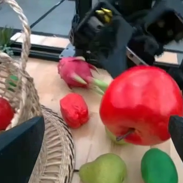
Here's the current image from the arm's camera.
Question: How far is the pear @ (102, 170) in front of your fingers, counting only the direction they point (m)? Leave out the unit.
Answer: 0.147

